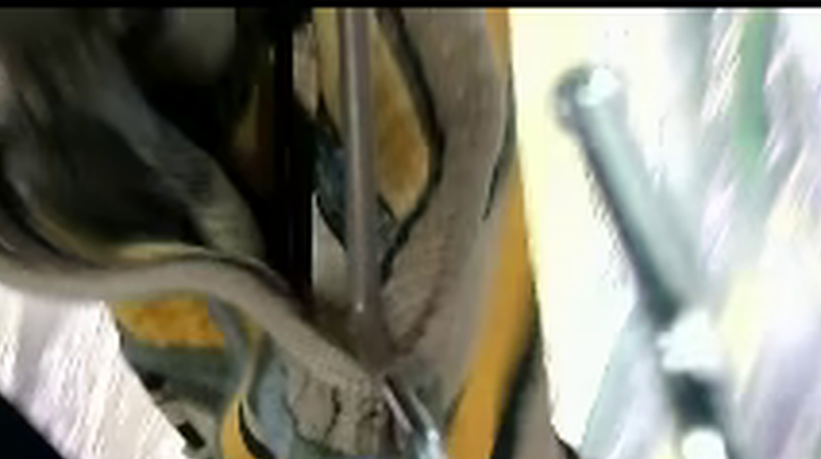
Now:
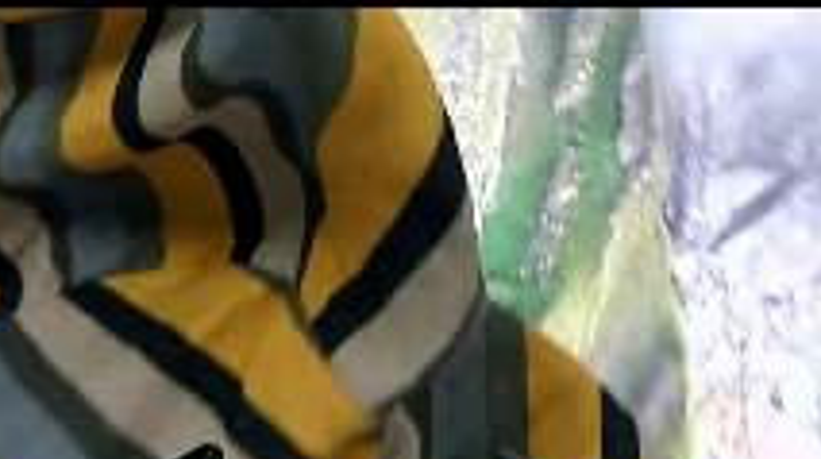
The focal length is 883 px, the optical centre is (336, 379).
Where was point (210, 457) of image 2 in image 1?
on the gripper
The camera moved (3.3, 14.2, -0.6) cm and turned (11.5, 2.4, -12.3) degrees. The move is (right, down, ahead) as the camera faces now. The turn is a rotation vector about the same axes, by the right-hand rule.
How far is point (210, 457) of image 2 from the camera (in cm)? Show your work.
Match in image 1: it moves with the camera, so can't triangulate
Depth ≈ 15.0 cm
